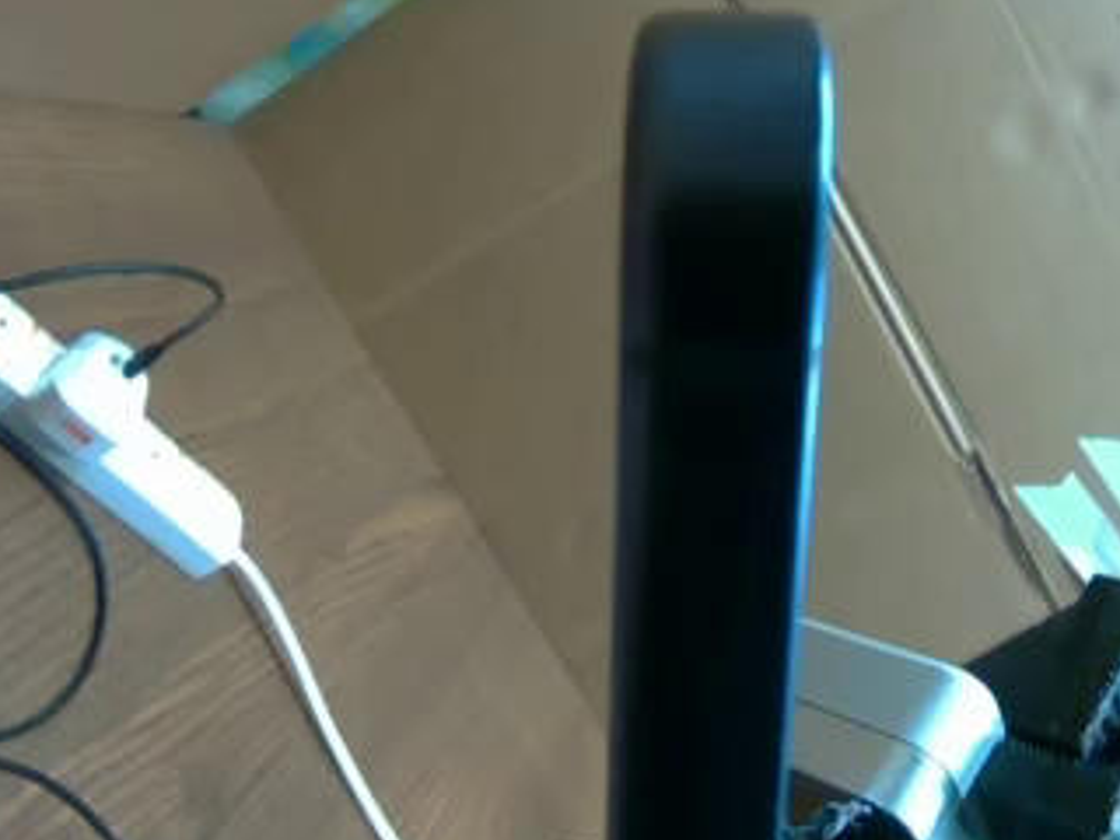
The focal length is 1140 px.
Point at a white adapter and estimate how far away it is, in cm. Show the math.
Pixel: (54, 386)
Edges: (57, 466), (128, 375)
Size in the image = sqrt((128 - 57)**2 + (466 - 375)**2) = 115 px
Actual size ~ 6.3 cm
Distance from the camera = focal length * actual size / size in the image = 1140 * 6.3 / 115 = 62.5 cm
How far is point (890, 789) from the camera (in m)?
0.151
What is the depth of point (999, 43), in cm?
93.1
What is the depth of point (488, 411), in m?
1.071
